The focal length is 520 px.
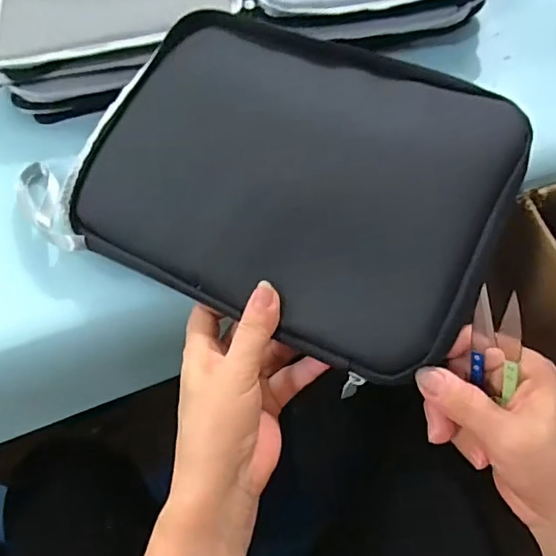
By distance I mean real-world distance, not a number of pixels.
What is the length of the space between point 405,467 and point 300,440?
0.102 meters

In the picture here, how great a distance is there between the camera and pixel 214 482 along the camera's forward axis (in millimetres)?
278

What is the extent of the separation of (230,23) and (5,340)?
0.290 metres

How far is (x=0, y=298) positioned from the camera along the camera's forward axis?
0.389m

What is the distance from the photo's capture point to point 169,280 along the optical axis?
1.145 ft

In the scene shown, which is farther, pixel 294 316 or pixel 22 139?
pixel 22 139

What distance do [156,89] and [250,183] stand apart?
0.108m

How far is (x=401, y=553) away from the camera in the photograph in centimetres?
44.9

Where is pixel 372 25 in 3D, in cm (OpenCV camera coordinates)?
(8.3, -22.2, 46.7)

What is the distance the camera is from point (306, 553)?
0.473 metres

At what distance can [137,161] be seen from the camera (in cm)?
36.4

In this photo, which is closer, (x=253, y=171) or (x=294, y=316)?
(x=294, y=316)

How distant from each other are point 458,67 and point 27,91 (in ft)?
1.247

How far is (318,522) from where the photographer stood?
0.480 metres

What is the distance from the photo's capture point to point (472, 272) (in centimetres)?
30.6

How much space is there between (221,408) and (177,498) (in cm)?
5.3

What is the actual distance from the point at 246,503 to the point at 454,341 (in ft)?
0.494

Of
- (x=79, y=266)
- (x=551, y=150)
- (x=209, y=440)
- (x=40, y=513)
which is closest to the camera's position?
(x=209, y=440)

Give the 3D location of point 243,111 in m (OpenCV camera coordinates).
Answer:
(-0.024, -0.116, 0.369)

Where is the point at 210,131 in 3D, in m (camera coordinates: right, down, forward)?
(-0.046, -0.100, 0.364)

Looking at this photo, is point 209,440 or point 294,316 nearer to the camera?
point 209,440

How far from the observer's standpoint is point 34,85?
456 millimetres

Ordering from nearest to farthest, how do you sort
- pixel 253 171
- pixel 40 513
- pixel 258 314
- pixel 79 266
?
pixel 258 314
pixel 253 171
pixel 79 266
pixel 40 513
